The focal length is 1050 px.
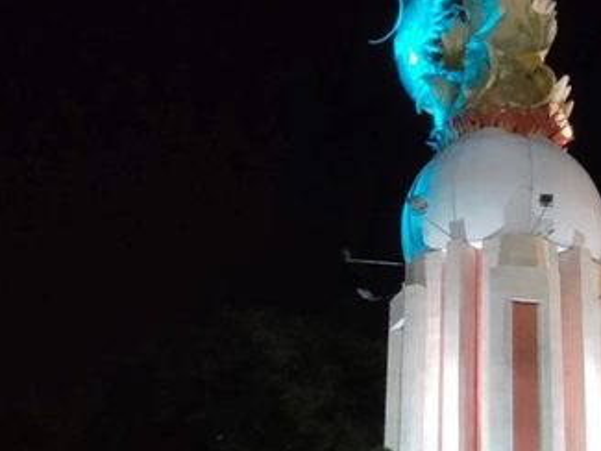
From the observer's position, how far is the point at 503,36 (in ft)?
106

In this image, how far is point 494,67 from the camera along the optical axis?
32.1 meters

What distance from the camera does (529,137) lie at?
102 feet

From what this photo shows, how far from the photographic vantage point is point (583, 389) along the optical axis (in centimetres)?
2813

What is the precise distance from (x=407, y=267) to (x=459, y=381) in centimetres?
437

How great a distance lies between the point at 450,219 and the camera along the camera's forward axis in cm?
3032

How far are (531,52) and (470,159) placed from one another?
14.3ft

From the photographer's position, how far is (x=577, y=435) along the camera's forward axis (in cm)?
2747

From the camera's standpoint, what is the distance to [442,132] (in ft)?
108

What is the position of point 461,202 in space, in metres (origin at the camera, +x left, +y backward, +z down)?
(-4.76, -30.27, -0.68)

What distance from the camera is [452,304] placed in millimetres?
28959

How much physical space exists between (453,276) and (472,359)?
8.35 ft

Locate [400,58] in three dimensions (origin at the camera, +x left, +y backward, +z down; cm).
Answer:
(-344, -3500, -550)

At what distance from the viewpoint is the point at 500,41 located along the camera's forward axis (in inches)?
1276

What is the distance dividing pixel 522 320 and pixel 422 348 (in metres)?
2.94

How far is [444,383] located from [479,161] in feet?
22.2

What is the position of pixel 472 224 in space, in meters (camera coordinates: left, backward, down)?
(-5.04, -29.97, -0.04)

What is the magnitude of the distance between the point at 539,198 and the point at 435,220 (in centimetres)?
312
